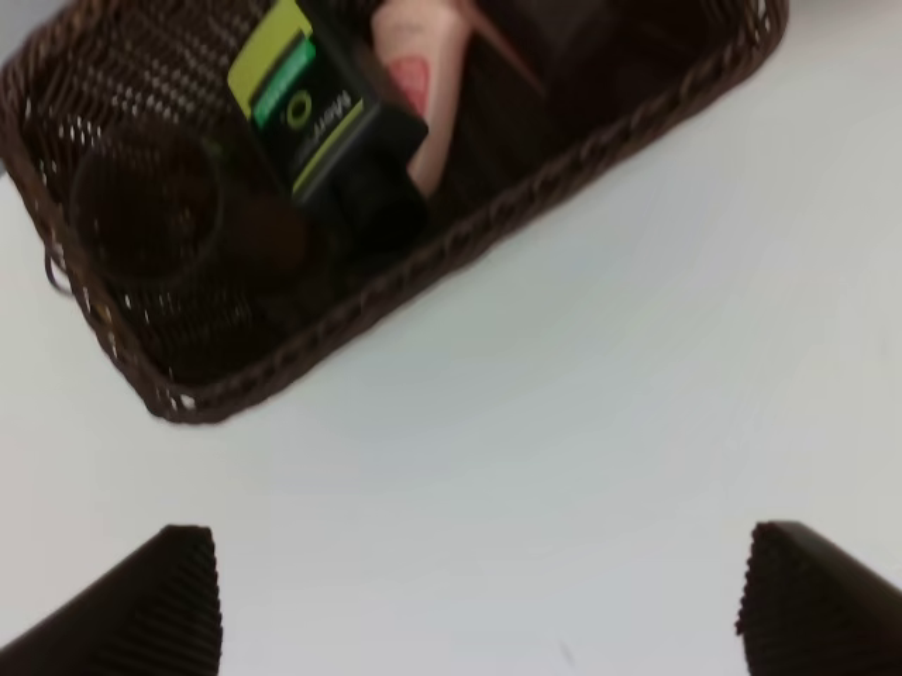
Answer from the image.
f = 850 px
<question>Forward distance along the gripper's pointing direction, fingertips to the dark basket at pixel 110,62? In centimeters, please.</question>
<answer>Roughly 30.7 cm.</answer>
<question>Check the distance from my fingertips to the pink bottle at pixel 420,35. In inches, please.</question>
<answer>Roughly 12.1 in.</answer>
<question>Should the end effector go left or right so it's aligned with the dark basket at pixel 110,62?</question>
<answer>Left.</answer>
